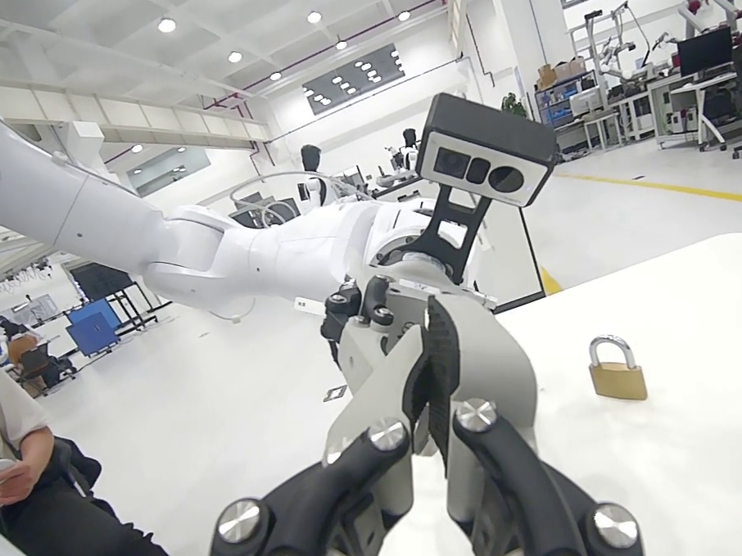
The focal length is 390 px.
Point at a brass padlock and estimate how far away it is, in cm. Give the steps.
Position in the image: (620, 372)
Edges: (590, 375), (636, 364)
Size in pixels = sqrt((636 - 590)**2 + (375 - 364)**2) = 47 px
Actual size ~ 4.0 cm
Depth = focal length * actual size / size in pixels = 390 * 4.0 / 47 = 33.2 cm
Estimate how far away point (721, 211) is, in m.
2.633
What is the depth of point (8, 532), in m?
0.746
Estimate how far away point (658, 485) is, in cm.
26.5
